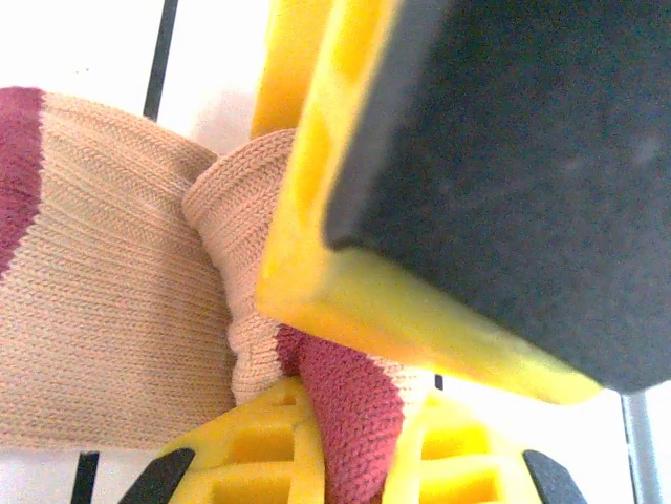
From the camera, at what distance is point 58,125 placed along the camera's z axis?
0.300 feet

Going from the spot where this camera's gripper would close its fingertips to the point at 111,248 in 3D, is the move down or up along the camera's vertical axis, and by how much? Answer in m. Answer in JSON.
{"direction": "up", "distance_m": 0.036}

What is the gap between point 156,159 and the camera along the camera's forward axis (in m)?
0.100

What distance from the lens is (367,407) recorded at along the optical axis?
6.4 cm

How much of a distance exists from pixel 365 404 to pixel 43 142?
87mm

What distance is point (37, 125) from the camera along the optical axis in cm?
9.0

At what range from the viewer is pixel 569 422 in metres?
0.163

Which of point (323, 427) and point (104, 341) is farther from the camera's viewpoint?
point (104, 341)

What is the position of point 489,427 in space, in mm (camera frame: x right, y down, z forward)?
(26, 29, 70)

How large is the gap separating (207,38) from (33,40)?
0.046 m

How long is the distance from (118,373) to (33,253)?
0.103 ft

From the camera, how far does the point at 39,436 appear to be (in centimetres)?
8.6

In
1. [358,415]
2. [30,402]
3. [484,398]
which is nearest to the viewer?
[358,415]

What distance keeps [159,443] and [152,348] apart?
22 mm

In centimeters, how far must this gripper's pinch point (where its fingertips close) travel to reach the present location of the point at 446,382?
6.1

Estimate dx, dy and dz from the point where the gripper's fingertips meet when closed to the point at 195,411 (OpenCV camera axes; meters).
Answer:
(-0.034, 0.003, 0.005)

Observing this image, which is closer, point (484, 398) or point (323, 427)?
point (323, 427)

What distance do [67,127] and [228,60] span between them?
2.26 inches

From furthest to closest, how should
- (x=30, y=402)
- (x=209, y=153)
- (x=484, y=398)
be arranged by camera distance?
(x=484, y=398)
(x=209, y=153)
(x=30, y=402)

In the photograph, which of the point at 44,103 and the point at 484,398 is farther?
the point at 484,398

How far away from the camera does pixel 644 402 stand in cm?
18.3

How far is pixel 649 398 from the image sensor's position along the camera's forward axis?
0.185m

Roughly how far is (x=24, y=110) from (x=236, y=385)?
76 millimetres

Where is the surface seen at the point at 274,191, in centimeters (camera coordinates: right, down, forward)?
(-1.2, -1.3, 8.3)

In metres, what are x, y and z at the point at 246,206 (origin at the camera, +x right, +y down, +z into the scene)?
(-0.018, -0.010, 0.086)

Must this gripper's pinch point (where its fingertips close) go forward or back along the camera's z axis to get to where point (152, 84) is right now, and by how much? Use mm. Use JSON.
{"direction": "forward", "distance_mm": 25}

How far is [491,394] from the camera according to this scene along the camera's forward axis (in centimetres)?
14.8
